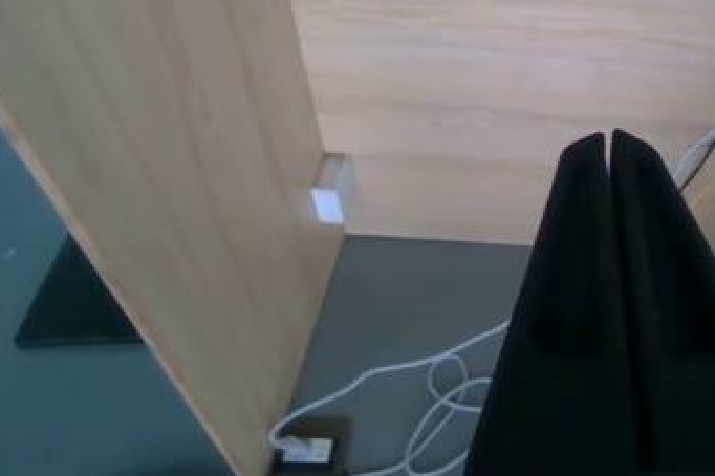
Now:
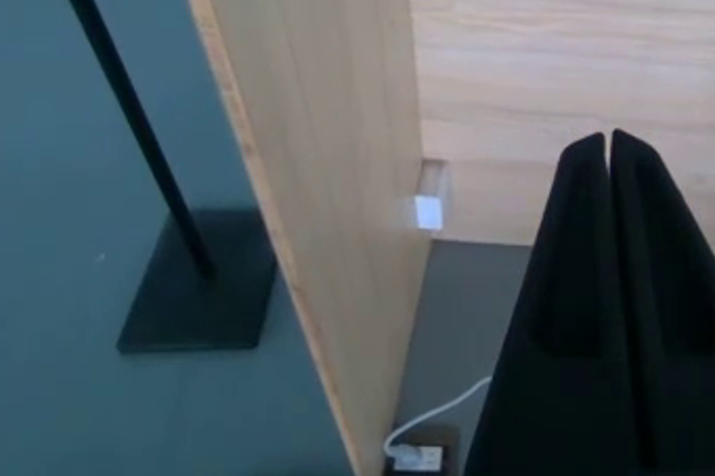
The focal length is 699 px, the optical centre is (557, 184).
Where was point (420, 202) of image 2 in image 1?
[317, 195]
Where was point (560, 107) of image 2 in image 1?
[453, 100]
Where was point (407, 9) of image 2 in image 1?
[282, 3]
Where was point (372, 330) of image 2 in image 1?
[241, 320]
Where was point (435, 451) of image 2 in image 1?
[324, 443]
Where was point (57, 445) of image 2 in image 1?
out of view
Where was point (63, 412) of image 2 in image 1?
out of view
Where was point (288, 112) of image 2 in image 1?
[71, 96]
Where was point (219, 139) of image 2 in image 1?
hidden
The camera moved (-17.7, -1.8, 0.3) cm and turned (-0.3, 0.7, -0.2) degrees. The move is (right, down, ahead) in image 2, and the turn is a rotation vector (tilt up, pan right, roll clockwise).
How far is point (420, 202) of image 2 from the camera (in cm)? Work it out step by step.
Match in image 1: (317, 195)
Lens distortion: small
With the camera's turn undone = (317, 195) rotated by (0.3, -0.7, 0.2) degrees = (307, 191)
Parallax in x = 307 - 420 = -113 px
Pixels from centre = 307 - 557 = -250 px
Depth = (focal length × move right - pixels from centre × move ahead) / parallax = (699 × (-17.7) - (-250) × 0.3) / (-113) = (-12372.3 - (-75)) / (-113) = -12297.3 / (-113) = 108.8 cm
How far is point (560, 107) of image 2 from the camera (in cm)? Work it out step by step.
Match in image 1: (453, 100)
Lens distortion: small
With the camera's turn undone = (453, 100) rotated by (0.3, -0.7, 0.2) degrees = (444, 96)
Parallax in x = 444 - 560 = -116 px
Pixels from centre = 444 - 557 = -113 px
Depth = (focal length × move right - pixels from centre × move ahead) / parallax = (699 × (-17.7) - (-113) × 0.3) / (-116) = (-12372.3 - (-33.9)) / (-116) = -12338.4 / (-116) = 106.4 cm
